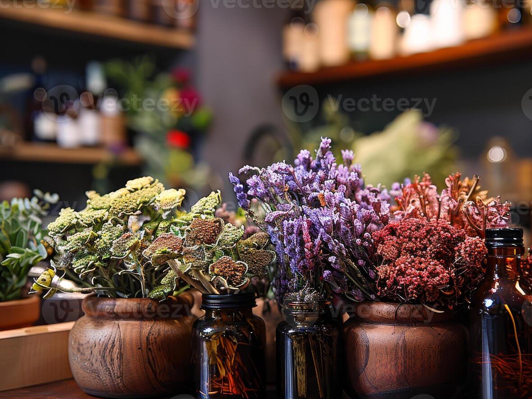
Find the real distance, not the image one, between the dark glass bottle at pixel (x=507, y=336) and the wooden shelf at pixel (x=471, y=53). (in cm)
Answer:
Best guess: 112.2cm.
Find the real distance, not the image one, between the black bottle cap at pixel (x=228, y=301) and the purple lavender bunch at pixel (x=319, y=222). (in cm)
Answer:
Best guess: 9.0cm.
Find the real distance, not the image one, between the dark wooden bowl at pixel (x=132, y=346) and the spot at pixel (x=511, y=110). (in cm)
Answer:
Best guess: 128.5cm.
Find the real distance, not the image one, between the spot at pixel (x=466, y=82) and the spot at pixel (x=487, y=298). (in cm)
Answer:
Best guess: 129.6cm.
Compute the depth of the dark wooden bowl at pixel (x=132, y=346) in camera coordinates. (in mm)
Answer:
Maybe 707mm.
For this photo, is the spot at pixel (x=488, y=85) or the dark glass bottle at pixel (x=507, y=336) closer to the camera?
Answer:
It's the dark glass bottle at pixel (x=507, y=336).
